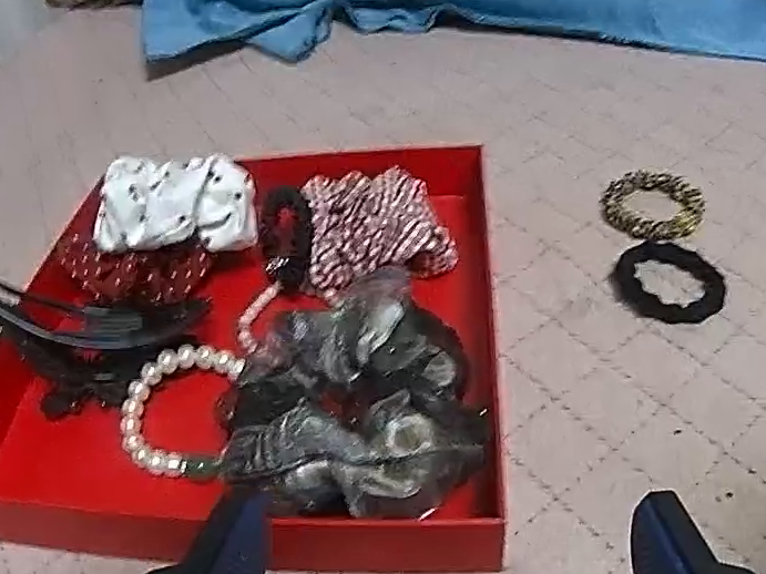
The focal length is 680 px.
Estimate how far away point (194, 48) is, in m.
0.59
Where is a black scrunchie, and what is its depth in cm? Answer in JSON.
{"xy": [637, 299], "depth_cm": 31.9}
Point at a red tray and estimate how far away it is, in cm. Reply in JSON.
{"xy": [10, 474], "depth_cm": 25.4}
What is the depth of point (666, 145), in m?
0.42
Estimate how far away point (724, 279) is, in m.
0.33
